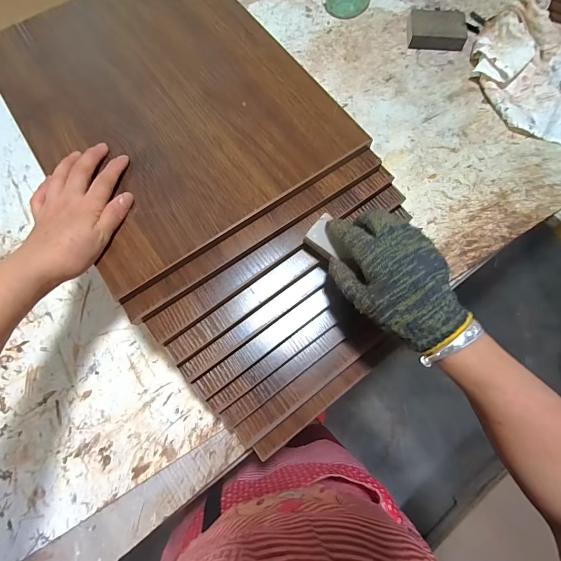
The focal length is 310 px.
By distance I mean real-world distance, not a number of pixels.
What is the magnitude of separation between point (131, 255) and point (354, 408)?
121.6 centimetres

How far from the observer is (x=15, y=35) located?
0.402 metres

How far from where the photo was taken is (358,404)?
128.5cm

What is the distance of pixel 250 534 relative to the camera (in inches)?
9.31

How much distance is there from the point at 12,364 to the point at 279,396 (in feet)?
1.188

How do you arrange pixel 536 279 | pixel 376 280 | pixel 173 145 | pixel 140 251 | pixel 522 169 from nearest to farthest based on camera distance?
pixel 376 280
pixel 140 251
pixel 173 145
pixel 522 169
pixel 536 279

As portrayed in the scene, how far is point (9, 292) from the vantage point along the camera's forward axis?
0.242 metres

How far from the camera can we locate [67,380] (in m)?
0.412

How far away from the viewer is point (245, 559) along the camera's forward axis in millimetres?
210

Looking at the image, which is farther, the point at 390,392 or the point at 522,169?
the point at 390,392

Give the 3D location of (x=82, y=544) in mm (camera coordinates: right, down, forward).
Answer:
(-231, 308, 367)

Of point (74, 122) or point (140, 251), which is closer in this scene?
point (140, 251)

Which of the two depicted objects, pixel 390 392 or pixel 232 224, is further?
pixel 390 392

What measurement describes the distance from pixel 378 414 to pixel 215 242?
1.149 meters

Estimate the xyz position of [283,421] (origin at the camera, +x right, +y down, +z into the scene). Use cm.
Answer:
(0.4, 16.9, 38.0)

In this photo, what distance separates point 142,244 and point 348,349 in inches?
10.71

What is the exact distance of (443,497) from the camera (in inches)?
44.09

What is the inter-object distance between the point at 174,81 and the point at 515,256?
1407 millimetres

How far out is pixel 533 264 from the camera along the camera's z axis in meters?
1.222

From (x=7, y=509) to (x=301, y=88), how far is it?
620 millimetres

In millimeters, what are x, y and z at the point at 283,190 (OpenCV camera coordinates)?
(3, -99, 340)

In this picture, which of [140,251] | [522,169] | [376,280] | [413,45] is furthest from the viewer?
[413,45]

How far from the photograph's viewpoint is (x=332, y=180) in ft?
1.178
